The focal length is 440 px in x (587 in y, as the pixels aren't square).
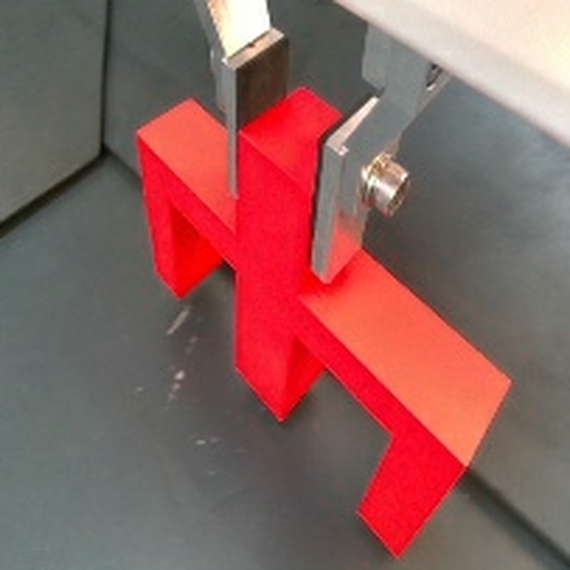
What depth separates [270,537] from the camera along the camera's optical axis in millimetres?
181

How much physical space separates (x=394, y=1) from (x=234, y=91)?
66mm

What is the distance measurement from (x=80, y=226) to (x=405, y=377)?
0.218 metres

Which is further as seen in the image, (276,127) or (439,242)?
(439,242)

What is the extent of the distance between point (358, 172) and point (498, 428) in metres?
0.123

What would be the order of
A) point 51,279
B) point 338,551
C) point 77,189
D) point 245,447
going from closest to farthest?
point 338,551, point 245,447, point 51,279, point 77,189

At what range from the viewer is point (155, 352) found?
0.740ft

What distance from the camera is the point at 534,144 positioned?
0.629 feet

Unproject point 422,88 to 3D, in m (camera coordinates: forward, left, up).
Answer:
(0.099, -0.030, 0.033)

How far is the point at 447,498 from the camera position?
194 millimetres

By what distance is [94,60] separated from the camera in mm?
301

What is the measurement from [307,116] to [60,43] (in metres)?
0.224

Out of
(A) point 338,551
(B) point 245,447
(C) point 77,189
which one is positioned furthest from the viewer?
(C) point 77,189

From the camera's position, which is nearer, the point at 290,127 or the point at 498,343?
the point at 290,127

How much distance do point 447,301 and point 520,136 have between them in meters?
0.061

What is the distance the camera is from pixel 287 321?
0.537 ft

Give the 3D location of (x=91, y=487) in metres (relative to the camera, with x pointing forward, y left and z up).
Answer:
(0.186, 0.085, -0.067)

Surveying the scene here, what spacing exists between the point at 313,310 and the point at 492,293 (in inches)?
3.56

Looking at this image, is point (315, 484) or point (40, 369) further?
point (40, 369)

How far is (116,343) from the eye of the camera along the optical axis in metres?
0.227

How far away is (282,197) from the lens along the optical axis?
0.138 m

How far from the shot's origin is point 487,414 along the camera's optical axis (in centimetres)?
13.8

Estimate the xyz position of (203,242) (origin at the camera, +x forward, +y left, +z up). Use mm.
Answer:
(231, 43, 17)
